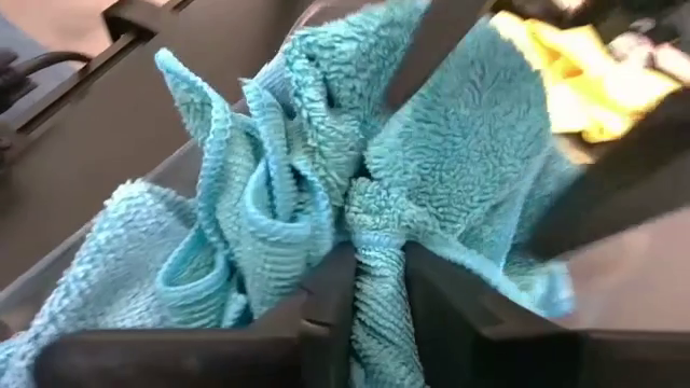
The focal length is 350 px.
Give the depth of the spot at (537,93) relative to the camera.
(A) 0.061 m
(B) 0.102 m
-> (B)
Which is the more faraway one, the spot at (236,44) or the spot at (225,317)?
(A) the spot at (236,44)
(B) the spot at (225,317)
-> (A)
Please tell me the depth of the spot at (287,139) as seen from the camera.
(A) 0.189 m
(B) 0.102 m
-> (B)
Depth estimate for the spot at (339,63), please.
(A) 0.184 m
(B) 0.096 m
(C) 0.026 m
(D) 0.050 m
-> (B)
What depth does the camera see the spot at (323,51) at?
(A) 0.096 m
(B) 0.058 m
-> (A)
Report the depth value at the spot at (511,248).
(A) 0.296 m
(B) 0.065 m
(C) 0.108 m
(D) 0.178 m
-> (C)
